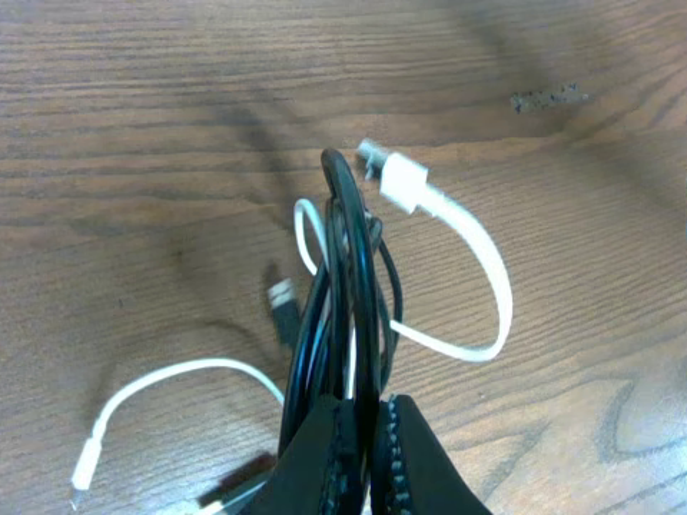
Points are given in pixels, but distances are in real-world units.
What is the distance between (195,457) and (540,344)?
0.740ft

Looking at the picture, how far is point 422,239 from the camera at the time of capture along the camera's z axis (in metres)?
0.31

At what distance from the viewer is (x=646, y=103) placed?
0.40m

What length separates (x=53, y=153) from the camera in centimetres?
25.7

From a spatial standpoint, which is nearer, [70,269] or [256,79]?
[70,269]

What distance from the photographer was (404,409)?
8.5 cm

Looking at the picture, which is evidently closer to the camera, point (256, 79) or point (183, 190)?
point (183, 190)

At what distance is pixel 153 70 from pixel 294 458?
27.9 centimetres

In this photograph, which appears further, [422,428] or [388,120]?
[388,120]

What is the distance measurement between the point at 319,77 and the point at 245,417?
21.9 cm

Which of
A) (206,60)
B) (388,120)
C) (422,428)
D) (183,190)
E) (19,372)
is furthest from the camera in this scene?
(388,120)

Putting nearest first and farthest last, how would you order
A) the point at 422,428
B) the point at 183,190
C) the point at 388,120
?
the point at 422,428 < the point at 183,190 < the point at 388,120

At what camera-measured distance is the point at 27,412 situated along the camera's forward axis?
0.23 metres

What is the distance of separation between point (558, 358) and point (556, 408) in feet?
0.11

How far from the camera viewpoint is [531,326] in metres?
0.31

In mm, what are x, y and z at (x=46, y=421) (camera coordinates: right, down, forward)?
(-140, 78, 226)

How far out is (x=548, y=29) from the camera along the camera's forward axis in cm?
39.1

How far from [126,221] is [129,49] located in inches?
4.25

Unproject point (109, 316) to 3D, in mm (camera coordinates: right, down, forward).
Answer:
(-120, 31, 245)

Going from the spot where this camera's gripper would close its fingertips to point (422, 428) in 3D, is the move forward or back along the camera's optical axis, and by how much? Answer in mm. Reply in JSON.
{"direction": "back", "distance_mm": 18}

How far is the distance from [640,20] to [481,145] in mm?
252

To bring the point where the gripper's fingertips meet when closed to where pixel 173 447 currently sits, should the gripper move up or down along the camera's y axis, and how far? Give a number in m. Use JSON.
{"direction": "down", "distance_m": 0.062}

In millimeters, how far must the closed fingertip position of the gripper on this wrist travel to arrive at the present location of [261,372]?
172

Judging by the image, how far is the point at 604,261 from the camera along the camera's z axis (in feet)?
1.13

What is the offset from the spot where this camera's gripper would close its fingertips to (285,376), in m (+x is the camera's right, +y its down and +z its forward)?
(-0.036, 0.033, 0.166)

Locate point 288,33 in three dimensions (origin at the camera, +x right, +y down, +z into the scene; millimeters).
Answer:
(-37, -152, 317)

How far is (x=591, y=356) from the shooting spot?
1.049ft
